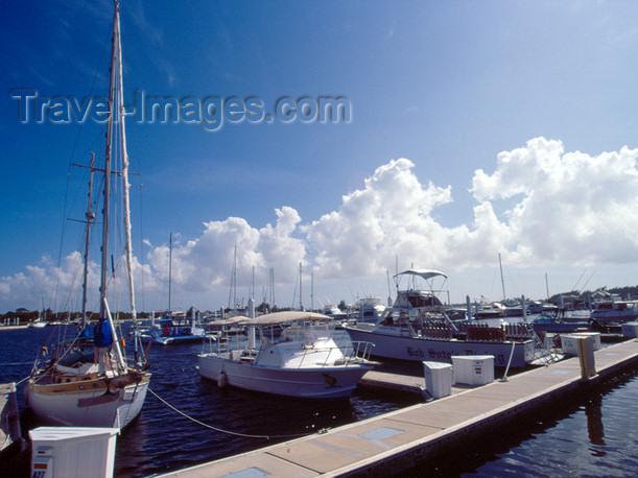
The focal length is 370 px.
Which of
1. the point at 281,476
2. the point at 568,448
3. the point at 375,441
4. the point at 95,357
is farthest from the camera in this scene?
the point at 95,357

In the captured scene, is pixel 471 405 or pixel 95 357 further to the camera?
pixel 95 357

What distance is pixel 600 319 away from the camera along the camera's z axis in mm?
50077

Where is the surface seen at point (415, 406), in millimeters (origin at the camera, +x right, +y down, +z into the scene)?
(2931, 5146, 11393)

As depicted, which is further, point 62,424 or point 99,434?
point 62,424

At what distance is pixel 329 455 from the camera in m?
7.31

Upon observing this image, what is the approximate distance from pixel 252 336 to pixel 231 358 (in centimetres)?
339

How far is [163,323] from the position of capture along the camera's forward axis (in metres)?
69.7

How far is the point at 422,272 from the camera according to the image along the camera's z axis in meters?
28.2

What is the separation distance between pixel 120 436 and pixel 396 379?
11647mm

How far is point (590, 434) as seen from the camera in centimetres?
1044

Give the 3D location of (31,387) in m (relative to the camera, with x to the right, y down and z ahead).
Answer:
(-9.80, 5.11, 12.59)

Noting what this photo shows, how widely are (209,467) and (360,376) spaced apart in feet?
32.8

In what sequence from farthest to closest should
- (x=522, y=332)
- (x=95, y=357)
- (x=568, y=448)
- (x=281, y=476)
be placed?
(x=522, y=332)
(x=95, y=357)
(x=568, y=448)
(x=281, y=476)

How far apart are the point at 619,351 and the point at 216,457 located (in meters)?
23.9

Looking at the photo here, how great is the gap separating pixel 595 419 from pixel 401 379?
302 inches

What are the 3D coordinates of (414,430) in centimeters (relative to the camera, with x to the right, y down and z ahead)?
(227, 461, 893)

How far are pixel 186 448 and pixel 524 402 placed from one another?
35.0 feet

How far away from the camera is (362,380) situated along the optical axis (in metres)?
18.4

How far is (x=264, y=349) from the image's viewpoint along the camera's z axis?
17993 mm

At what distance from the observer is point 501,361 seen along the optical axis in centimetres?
2139

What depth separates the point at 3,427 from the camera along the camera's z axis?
1019 cm

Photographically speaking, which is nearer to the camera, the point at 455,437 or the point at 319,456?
the point at 319,456
